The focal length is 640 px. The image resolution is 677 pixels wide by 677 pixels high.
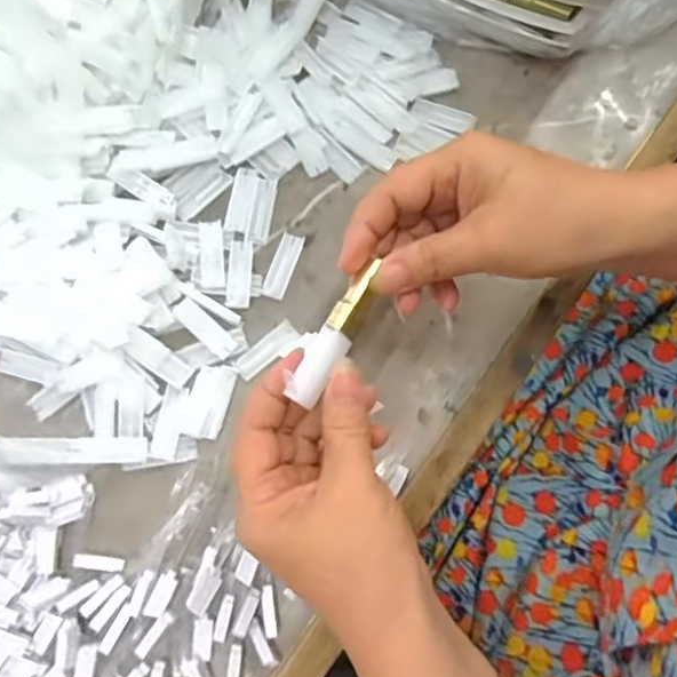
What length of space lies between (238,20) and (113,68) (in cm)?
8.8

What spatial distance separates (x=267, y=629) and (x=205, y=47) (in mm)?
342

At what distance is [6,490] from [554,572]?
308mm

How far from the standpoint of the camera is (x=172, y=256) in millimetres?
384

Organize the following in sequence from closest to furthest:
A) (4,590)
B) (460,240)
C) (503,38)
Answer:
(460,240)
(4,590)
(503,38)

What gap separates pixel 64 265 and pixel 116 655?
21.4 centimetres

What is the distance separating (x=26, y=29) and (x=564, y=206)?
0.318 m

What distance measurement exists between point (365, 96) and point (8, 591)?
34.9 centimetres

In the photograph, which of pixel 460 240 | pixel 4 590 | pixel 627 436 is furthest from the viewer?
pixel 627 436

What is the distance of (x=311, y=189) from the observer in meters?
0.407

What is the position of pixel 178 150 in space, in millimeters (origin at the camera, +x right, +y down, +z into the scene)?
(-99, -116, 395)

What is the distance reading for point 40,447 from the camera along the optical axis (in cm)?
36.8

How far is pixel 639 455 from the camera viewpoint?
355 millimetres

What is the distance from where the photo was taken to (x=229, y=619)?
0.339 meters

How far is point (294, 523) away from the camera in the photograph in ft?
0.838

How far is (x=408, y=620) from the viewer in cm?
25.1

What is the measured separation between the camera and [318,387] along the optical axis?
0.280 metres

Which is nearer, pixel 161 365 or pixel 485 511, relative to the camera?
pixel 161 365

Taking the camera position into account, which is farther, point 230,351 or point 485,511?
point 485,511

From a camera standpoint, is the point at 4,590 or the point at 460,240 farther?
the point at 4,590

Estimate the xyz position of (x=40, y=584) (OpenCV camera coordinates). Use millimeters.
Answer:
(-160, 132, 343)

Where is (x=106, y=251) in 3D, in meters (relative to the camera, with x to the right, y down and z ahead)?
(-0.136, -0.051, 0.376)

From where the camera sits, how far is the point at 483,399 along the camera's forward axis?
1.154ft
